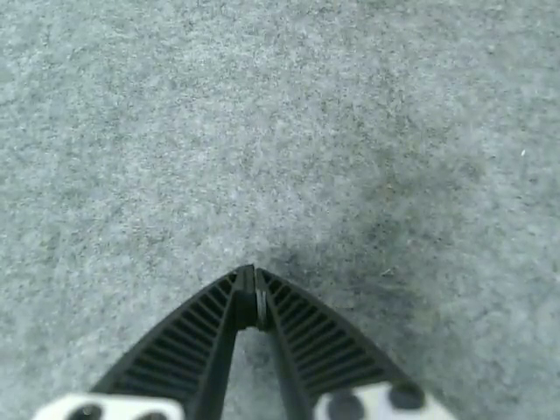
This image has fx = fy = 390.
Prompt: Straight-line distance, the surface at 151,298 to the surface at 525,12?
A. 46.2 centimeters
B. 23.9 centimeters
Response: B. 23.9 centimeters

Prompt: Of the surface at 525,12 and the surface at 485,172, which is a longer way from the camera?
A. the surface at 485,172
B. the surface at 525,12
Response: B. the surface at 525,12

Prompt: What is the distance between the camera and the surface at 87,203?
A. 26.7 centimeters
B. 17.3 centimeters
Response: B. 17.3 centimeters

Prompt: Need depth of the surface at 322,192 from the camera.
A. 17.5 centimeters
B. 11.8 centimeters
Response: A. 17.5 centimeters

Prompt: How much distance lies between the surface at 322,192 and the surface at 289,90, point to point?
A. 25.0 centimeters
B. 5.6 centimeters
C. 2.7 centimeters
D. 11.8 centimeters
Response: B. 5.6 centimeters

